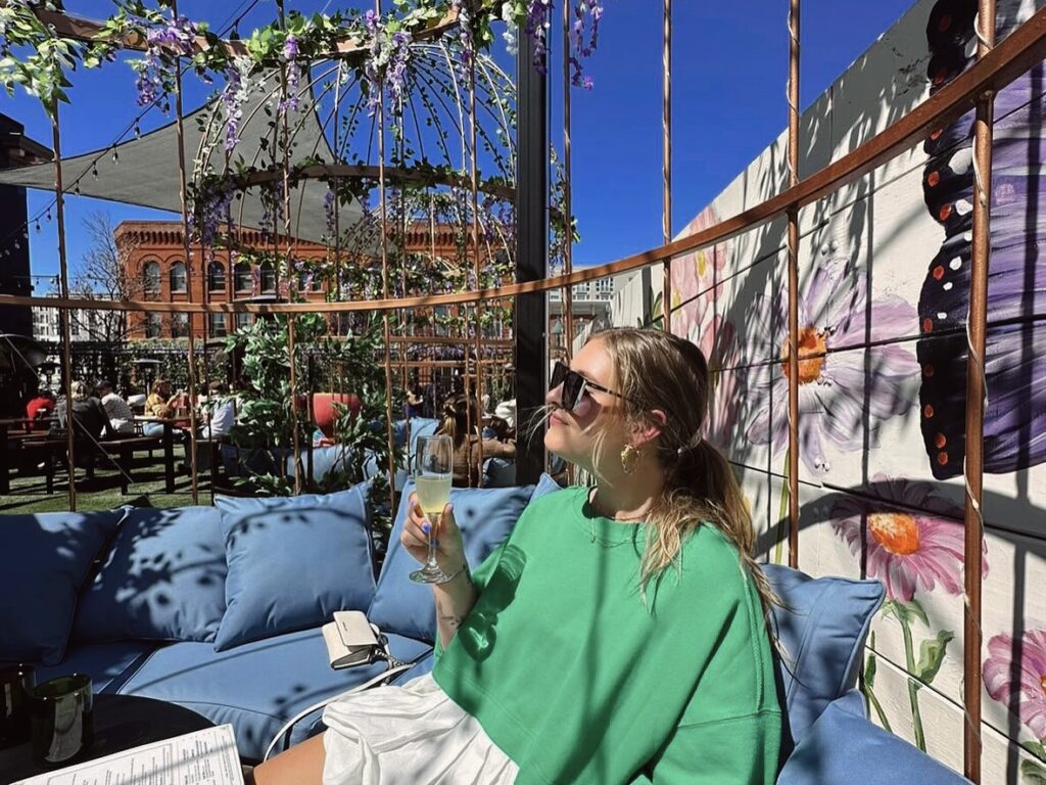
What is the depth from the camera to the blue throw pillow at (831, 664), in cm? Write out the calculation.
Edges: (768, 564), (798, 742)
Physical span across the view ~ 33.7 cm
Span in the image = sqrt((798 - 768)**2 + (742 - 564)**2) = 181 px
Focal length ~ 610 px
Distance = focal length * physical span / span in the image = 610 * 33.7 / 181 = 113.6 cm
